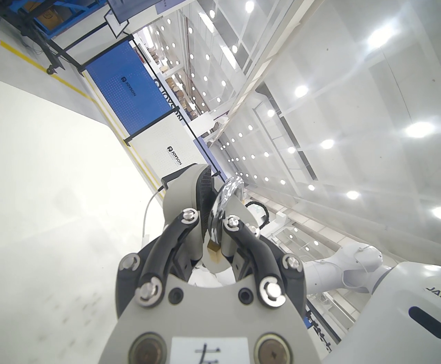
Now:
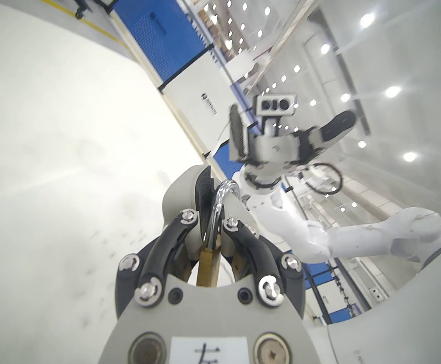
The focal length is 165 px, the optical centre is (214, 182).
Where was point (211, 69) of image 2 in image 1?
[176, 126]
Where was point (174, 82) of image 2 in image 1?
[141, 136]
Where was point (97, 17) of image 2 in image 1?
[69, 74]
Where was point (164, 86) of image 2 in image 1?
[131, 139]
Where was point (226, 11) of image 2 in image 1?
[190, 81]
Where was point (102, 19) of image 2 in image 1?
[73, 77]
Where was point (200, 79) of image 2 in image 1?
[166, 134]
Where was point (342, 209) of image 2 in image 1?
[307, 249]
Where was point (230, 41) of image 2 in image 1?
[193, 104]
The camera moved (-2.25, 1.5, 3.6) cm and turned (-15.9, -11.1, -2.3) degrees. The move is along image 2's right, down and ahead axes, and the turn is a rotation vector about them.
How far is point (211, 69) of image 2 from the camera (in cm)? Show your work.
In image 1: (176, 126)
Lens distortion: small
Without the rotation = (176, 126) rotated by (15.9, 11.1, 2.3) degrees = (209, 69)
Shift in x = 209 - 211 = -2 px, too small to triangulate
Depth ≈ 277.5 cm
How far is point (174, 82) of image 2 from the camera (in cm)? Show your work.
In image 1: (141, 136)
Lens distortion: small
Without the rotation = (141, 136) rotated by (15.9, 11.1, 2.3) degrees = (173, 84)
Shift in y = 84 - 82 = 2 px, too small to triangulate
Depth ≈ 292.9 cm
